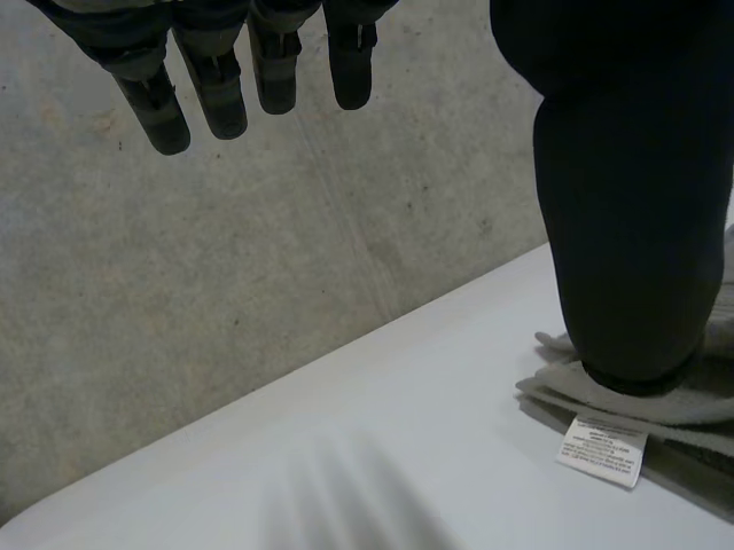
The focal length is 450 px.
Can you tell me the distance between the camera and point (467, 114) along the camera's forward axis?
0.73 meters

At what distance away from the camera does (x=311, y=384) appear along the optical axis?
0.57m

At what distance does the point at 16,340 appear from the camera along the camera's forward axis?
0.56 meters

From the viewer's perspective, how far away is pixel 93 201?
57.7cm

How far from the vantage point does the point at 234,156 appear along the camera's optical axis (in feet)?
2.05

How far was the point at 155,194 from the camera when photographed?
0.60m

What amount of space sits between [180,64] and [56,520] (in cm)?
57.0

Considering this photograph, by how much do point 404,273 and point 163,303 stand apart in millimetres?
349

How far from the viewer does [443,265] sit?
0.72m

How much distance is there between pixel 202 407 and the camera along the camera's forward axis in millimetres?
622

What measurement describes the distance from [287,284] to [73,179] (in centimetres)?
30.3

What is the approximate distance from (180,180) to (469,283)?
45.5cm

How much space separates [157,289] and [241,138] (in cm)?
23.7

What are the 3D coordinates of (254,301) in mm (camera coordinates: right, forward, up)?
(-162, 639, -33)

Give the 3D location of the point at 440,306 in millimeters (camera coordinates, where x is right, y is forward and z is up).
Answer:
(108, 670, -41)

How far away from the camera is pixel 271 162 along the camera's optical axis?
64.0 centimetres

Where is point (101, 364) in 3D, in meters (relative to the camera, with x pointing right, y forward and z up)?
(-0.349, 0.585, -0.113)

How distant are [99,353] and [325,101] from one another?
0.47 m
